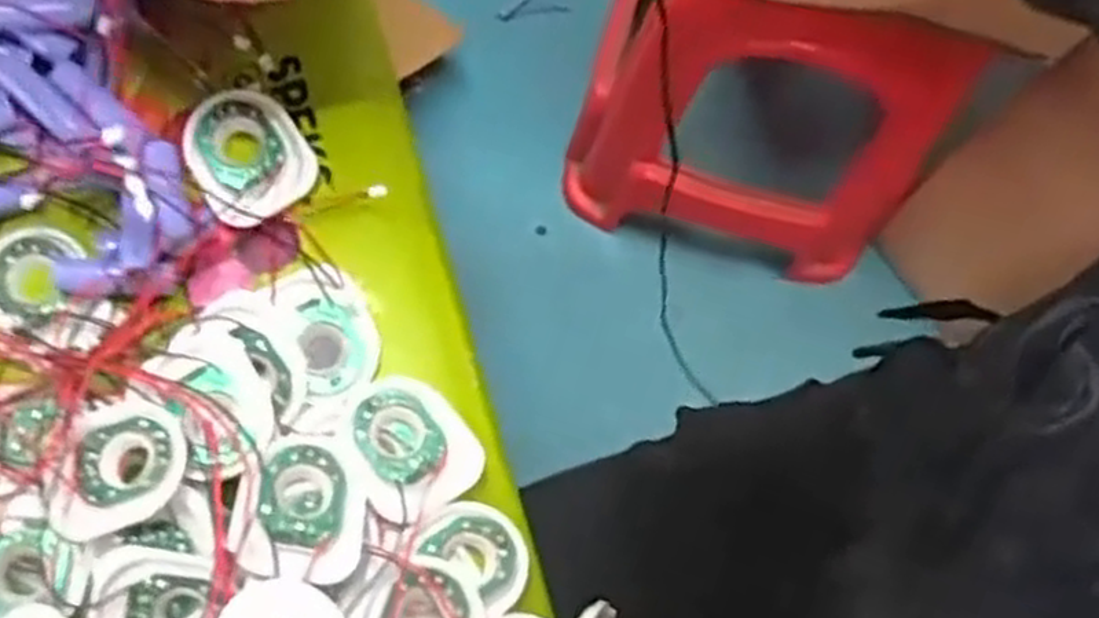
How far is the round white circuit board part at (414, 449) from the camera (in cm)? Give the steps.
Endpoints: (369, 385), (446, 505)
Actual size ≈ 5.7 cm
Size in the image = √((446 - 369)² + (505 - 385)²) = 143 px
Focal length ≈ 1020 px
Distance from the camera = focal length × actual size / size in the image = 1020 × 5.7 / 143 = 40.7 cm
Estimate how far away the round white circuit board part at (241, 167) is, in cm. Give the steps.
Endpoints: (210, 96), (283, 213)
Actual size ≈ 5.9 cm
Size in the image = √((283 - 210)² + (213 - 96)²) = 138 px
Distance from the camera = focal length × actual size / size in the image = 1020 × 5.9 / 138 = 43.6 cm
